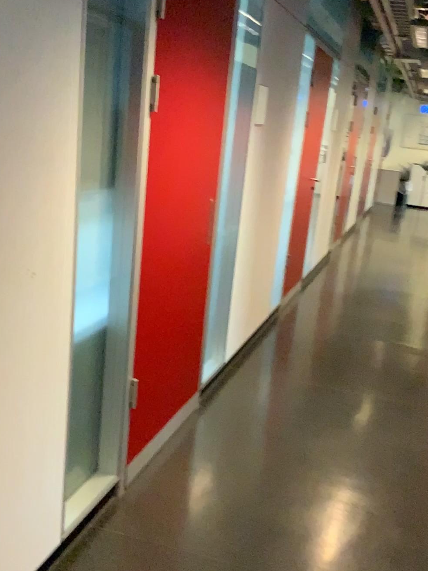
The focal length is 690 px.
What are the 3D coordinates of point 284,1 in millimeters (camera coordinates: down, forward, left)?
(-1690, 4209, -422)

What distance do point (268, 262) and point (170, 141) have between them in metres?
2.25

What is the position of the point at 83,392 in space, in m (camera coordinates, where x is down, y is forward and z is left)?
(0.39, 2.53, 0.48)

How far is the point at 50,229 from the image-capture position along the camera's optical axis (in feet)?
6.36

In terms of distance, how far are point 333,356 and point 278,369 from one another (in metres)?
0.63

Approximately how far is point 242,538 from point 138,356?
0.81 meters

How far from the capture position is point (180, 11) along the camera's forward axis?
8.64ft

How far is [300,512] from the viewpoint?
2.79 metres

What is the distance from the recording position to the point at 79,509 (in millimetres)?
2515

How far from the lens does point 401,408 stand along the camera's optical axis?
4.00 meters

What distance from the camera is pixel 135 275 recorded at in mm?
2600

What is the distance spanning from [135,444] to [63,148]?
57.4 inches

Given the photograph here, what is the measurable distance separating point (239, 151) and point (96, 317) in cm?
161

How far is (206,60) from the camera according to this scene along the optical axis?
9.76 ft

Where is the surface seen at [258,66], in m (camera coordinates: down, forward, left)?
(-1.21, 3.89, -0.25)

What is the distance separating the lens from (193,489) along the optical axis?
2886mm

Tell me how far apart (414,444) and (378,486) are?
563 millimetres

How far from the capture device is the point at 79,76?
1.98 metres
